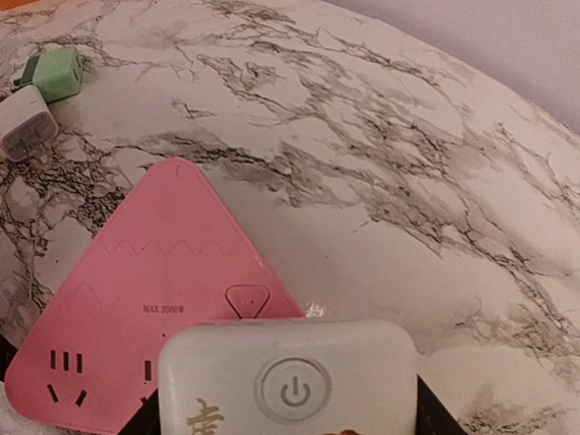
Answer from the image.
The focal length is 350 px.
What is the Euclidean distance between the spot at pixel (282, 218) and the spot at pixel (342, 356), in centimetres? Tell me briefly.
approx 12.3 cm

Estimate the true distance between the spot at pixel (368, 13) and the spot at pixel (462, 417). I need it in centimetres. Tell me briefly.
approx 34.9 cm

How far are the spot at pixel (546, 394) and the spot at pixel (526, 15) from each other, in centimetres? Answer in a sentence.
They're about 31.0 cm apart.

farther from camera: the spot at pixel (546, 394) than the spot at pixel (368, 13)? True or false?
False.

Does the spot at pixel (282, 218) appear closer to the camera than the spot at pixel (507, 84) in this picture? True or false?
True.

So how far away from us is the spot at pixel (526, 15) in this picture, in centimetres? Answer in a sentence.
It's roughly 23.8 cm from the lens.

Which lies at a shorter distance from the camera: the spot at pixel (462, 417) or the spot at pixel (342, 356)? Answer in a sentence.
The spot at pixel (342, 356) sits closer.

